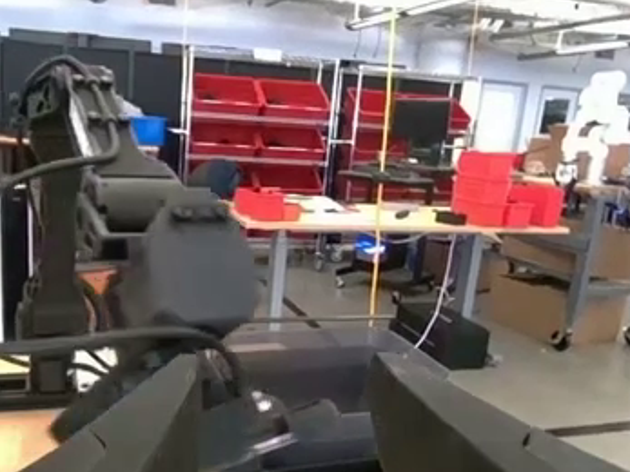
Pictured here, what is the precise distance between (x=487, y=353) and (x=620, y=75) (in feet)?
4.844

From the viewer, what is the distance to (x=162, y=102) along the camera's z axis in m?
3.625

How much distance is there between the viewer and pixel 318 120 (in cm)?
379.2

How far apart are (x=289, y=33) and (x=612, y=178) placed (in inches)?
110.11

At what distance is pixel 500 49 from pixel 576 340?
2906 mm

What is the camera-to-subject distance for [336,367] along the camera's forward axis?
1.993 feet

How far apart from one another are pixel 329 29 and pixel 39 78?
4804mm

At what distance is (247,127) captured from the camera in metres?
3.696

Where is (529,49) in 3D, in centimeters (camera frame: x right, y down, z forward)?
(179.7, -158.4, 543.6)

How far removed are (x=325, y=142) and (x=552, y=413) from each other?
2.041 metres

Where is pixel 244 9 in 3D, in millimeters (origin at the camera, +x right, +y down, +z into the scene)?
(-595, -1834, 4837)

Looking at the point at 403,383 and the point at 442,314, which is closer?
the point at 403,383

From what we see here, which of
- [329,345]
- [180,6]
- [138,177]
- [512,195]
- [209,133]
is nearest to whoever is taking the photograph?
[138,177]

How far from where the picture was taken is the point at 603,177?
3.212m

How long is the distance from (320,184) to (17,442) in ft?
10.835

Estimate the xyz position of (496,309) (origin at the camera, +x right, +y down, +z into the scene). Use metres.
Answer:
(1.071, 0.450, 3.694)

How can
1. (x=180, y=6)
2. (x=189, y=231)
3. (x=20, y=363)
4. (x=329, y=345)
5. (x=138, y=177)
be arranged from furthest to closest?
(x=180, y=6) → (x=20, y=363) → (x=329, y=345) → (x=138, y=177) → (x=189, y=231)

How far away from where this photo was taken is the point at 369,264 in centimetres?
386.8

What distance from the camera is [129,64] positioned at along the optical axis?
3550 mm

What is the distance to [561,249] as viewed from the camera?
3392 millimetres

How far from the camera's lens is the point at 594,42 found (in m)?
5.476

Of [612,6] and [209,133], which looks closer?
[209,133]
